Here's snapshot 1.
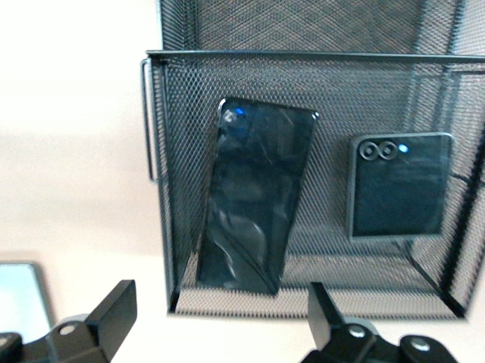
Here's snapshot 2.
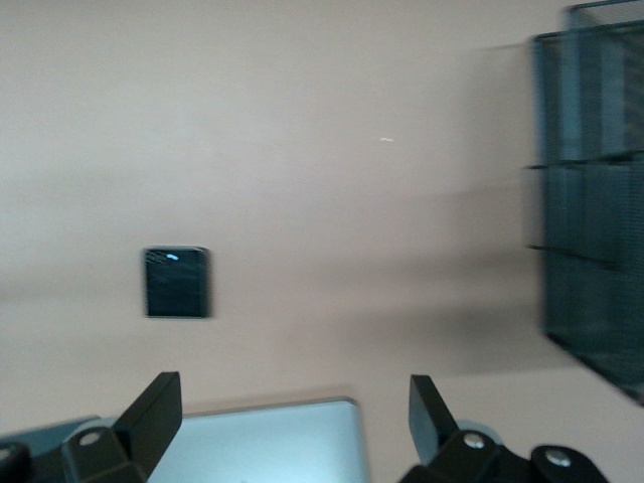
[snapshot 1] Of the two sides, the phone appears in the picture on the right.
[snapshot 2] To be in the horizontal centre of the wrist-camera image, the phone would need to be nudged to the right.
